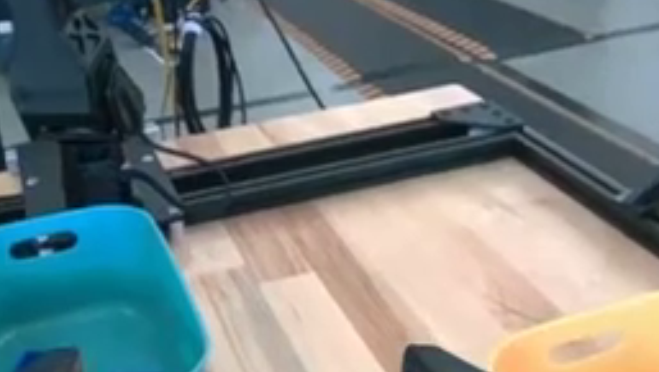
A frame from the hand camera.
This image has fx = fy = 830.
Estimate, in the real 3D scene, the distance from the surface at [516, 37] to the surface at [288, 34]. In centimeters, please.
98.9 cm
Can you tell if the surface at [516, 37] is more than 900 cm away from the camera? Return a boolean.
false
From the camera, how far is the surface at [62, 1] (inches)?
22.3 in
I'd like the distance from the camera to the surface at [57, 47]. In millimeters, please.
561 mm
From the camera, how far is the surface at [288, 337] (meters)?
0.558 m
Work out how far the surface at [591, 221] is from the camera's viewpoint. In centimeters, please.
69.0 cm
